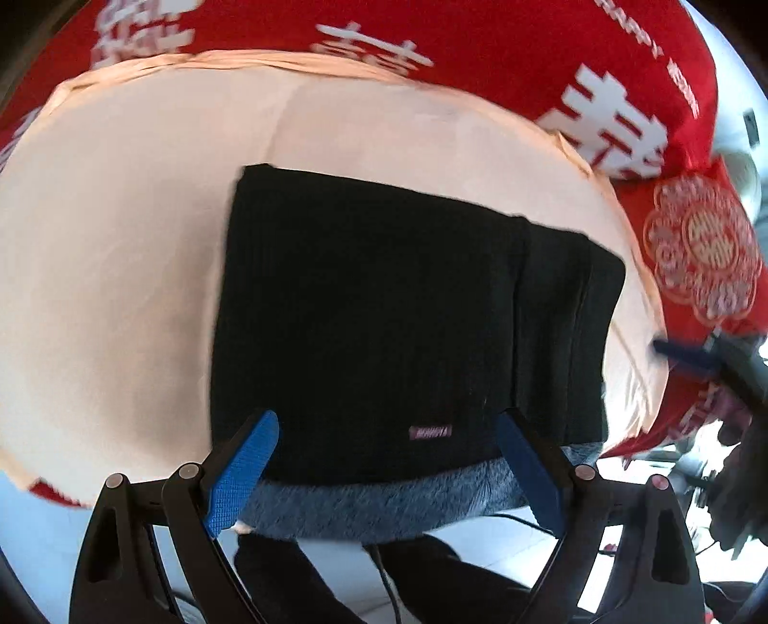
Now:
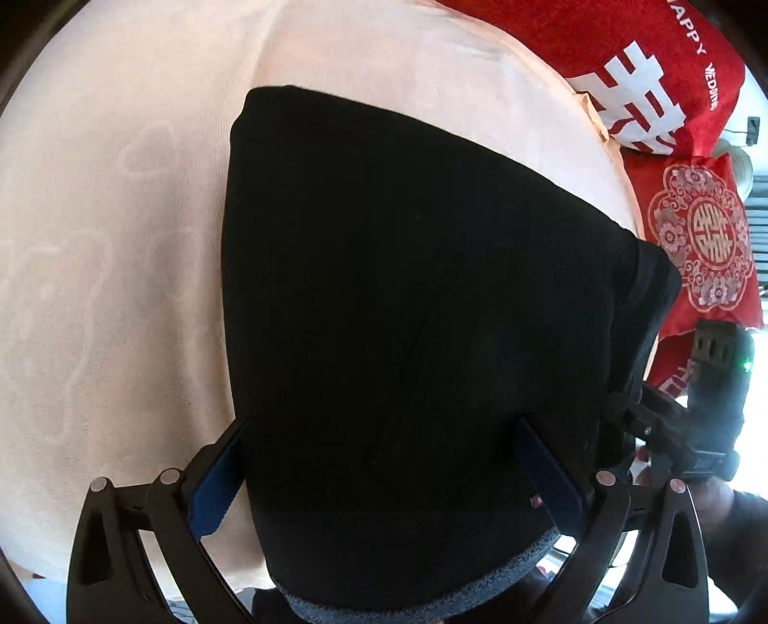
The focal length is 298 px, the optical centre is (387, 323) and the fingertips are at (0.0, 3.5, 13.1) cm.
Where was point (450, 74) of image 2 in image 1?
[401, 140]
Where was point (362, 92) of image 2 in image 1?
[326, 164]
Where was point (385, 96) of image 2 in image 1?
[340, 166]
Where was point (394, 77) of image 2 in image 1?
[352, 150]
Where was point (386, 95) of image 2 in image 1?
[341, 165]
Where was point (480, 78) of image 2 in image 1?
[431, 137]
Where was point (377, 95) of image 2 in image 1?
[336, 165]
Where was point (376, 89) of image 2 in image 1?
[337, 160]
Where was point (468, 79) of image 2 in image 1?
[418, 141]
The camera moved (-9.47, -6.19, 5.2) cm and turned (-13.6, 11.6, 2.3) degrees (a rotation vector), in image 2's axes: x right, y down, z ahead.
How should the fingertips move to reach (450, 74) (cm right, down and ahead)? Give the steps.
In image 1: (401, 140)
Lens distortion: too large to triangulate
Estimated depth ≈ 16.4 cm
Right of the camera ≈ 4.8 cm
Down from the camera ≈ -19.1 cm
Offset = (right, down, depth) - fingertips = (4.8, -19.1, 16.4) - (0.0, 3.5, 13.1) = (4.8, -22.6, 3.3) cm
If I closed now, would that point be between the fingertips? no
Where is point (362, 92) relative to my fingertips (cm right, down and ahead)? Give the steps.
In image 1: (326, 164)
Lens distortion: too large to triangulate
Estimated depth ≈ 13.3 cm
Right of the camera ≈ -1.5 cm
Down from the camera ≈ -13.3 cm
Offset = (right, down, depth) - fingertips = (-1.5, -13.3, 13.3) - (0.0, 3.5, 13.1) = (-1.5, -16.8, 0.2) cm
If I closed now, would that point be between the fingertips? no
